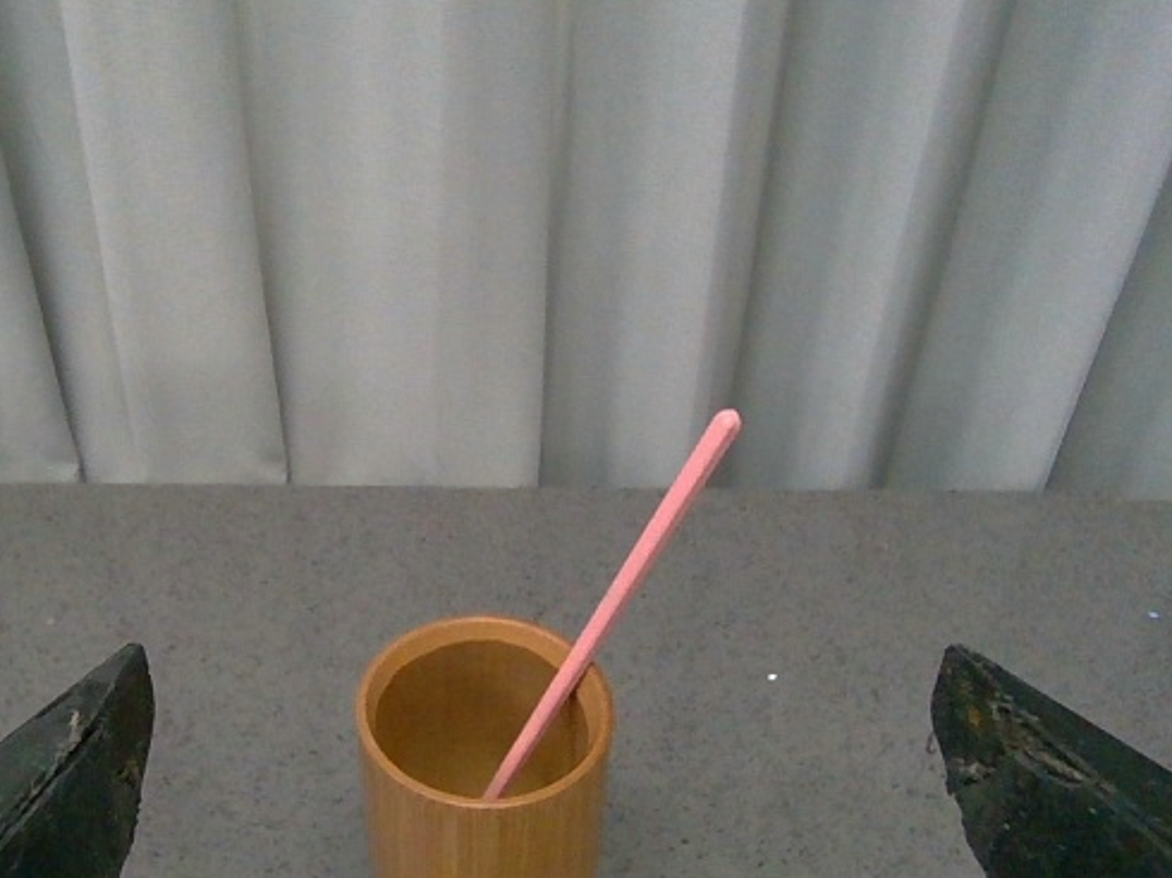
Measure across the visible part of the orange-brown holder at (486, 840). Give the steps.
Actual size ≈ 7.0 cm
Edges: (369, 818), (599, 818)
Apparent size = 599 - 369 = 230 px
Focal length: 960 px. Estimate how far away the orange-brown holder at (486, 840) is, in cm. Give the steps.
Depth = focal length · actual size / apparent size = 960 · 7.0 / 230 = 29.2 cm
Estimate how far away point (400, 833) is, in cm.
28.6
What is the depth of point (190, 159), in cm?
51.5
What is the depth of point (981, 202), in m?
0.590
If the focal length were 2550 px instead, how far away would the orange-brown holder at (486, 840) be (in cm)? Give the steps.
Depth = focal length · actual size / apparent size = 2550 · 7.0 / 230 = 77.6 cm
